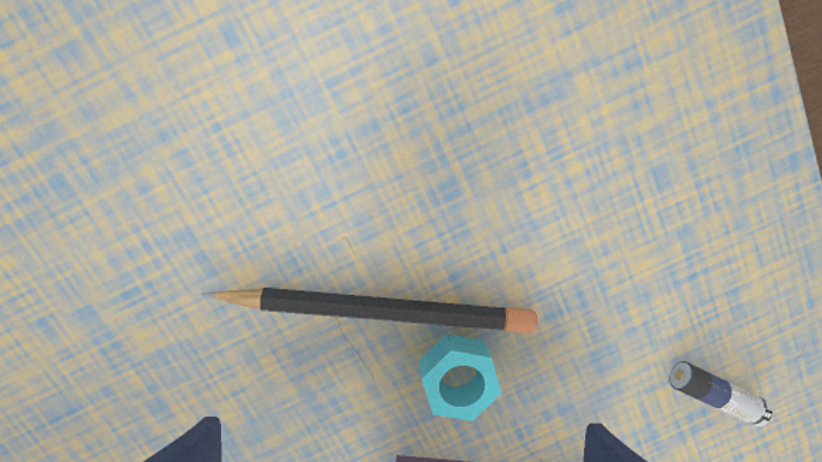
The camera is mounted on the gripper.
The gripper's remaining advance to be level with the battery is 8.7 centimetres.
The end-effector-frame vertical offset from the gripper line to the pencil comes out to 1.6 centimetres up.
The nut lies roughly 9.4 centimetres from the fingertips.
